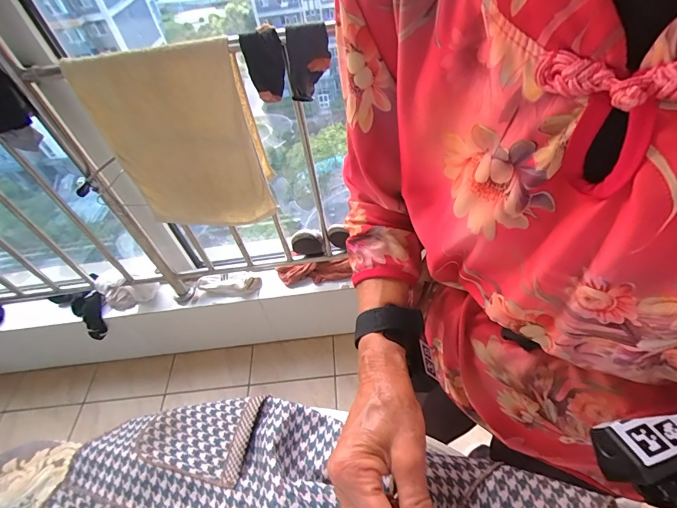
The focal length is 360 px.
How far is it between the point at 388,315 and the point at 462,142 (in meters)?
0.15

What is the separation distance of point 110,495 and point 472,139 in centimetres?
48.4

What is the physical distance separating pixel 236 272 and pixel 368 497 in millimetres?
987

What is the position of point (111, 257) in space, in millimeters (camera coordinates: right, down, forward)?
(-648, 11, 1029)

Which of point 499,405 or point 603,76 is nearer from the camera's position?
point 603,76

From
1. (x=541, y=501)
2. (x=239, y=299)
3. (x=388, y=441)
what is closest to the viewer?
(x=388, y=441)

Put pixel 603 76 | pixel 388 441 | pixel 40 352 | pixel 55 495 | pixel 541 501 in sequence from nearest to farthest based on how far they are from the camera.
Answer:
pixel 603 76
pixel 388 441
pixel 541 501
pixel 55 495
pixel 40 352

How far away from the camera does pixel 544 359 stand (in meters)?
0.30

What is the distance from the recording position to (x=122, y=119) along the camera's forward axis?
2.336 feet

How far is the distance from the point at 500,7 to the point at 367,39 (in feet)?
0.32

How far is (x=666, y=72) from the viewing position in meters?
0.12

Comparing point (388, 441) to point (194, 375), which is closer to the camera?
point (388, 441)

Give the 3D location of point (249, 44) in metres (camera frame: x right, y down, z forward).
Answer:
(-0.162, -0.380, 0.654)

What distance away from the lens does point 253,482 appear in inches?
14.70

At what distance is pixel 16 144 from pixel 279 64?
536 millimetres

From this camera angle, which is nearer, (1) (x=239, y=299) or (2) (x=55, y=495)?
(2) (x=55, y=495)

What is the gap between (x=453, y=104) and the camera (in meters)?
0.21

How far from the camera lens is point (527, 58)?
155 mm

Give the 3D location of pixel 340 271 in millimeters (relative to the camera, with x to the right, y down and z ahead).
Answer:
(7, 56, 1160)

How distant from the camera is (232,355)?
1.32m

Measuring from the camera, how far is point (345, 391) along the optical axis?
1.22 metres

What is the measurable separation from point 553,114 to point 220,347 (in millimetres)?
1357

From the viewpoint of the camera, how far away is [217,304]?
45.36 inches
